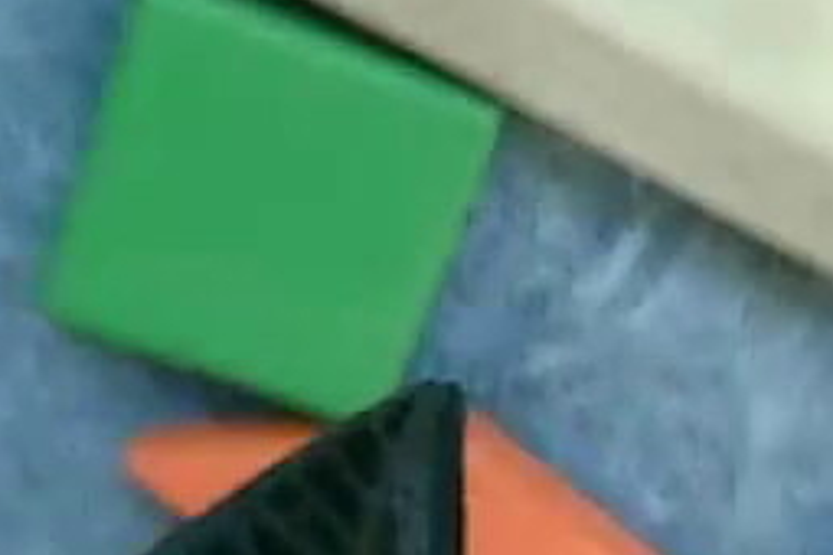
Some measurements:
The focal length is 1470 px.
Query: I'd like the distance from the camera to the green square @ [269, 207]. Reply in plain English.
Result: From the lens, the green square @ [269, 207] is about 13.5 centimetres away.
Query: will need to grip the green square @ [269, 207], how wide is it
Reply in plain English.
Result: To fit around the green square @ [269, 207], the fingers should spread 3.4 centimetres.
